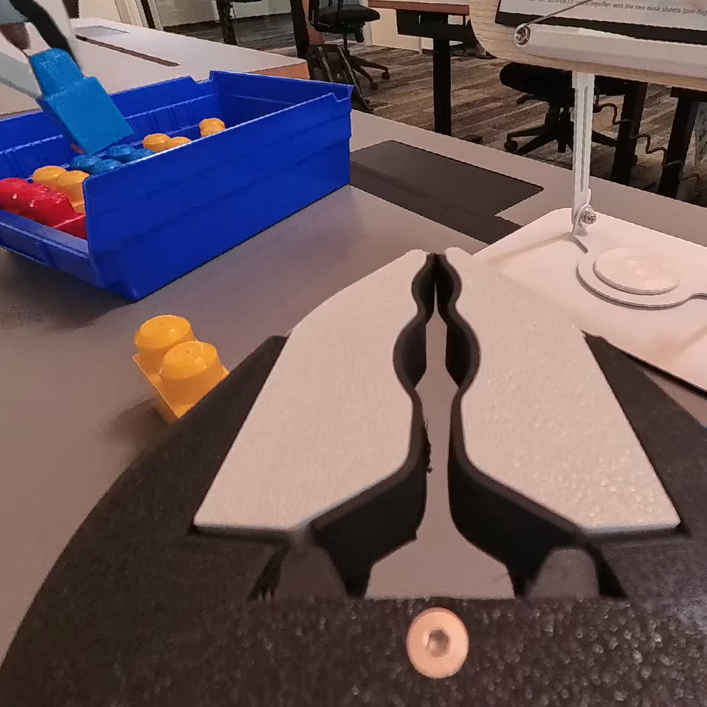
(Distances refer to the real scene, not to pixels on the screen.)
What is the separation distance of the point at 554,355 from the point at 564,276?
0.309 meters

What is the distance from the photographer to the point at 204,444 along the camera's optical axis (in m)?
0.082

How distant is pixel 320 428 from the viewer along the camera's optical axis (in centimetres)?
8.1

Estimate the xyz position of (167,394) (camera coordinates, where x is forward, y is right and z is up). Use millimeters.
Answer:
(265, -84, -16)

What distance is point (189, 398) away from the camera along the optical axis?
0.261 metres

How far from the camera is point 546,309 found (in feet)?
0.319

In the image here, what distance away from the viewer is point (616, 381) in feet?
0.264

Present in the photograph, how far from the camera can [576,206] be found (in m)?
0.386

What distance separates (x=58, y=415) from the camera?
0.329m

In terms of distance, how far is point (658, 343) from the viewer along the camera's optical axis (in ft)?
0.968

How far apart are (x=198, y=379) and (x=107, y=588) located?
19.5 cm

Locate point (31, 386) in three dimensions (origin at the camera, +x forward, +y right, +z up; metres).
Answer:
(0.353, -0.190, -0.014)

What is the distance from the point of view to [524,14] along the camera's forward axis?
300 millimetres

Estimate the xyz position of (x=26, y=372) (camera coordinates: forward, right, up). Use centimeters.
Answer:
(36.3, -19.9, -0.6)
